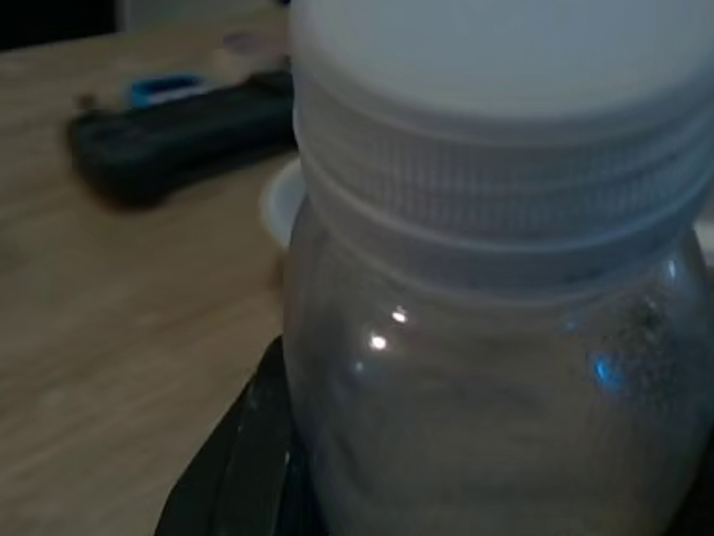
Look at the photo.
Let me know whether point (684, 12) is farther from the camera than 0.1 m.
no
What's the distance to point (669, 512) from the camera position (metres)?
0.072
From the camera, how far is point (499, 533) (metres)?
0.074
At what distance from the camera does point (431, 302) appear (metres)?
0.063
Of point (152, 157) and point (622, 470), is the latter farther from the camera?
no
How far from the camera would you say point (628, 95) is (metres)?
0.054
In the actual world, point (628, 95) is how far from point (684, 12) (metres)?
0.011
